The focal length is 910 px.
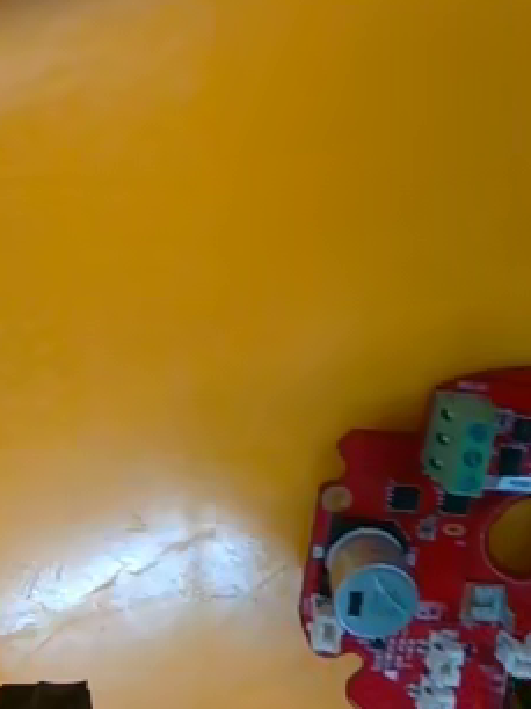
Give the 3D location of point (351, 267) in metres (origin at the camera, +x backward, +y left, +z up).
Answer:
(-0.170, -0.016, 0.016)

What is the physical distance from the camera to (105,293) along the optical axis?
0.559ft

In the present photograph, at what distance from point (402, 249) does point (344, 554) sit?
60 mm

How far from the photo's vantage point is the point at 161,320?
0.569 ft

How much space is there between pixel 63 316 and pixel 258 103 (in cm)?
5.4

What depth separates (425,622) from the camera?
0.196 meters

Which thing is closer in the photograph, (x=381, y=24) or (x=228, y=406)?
(x=381, y=24)

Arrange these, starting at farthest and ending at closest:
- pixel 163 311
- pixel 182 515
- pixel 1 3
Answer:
pixel 182 515, pixel 163 311, pixel 1 3

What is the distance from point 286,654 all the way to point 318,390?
0.069 metres

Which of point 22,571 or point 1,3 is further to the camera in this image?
point 22,571

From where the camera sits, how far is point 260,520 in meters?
0.196

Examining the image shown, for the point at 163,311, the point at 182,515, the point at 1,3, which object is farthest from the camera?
the point at 182,515

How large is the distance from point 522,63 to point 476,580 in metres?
0.106

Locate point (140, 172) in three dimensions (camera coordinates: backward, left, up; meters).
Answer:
(-0.160, 0.022, 0.032)

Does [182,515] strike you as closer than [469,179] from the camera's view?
No

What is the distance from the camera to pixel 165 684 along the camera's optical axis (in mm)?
217

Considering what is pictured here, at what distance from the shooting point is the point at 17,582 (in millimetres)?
202

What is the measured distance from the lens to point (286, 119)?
0.156m

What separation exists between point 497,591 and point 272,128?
0.355 ft

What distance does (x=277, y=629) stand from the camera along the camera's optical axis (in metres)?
0.210

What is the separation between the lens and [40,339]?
0.174 m

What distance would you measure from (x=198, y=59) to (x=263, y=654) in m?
0.134

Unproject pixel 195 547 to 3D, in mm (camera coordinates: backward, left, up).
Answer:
(-199, 15, -41)
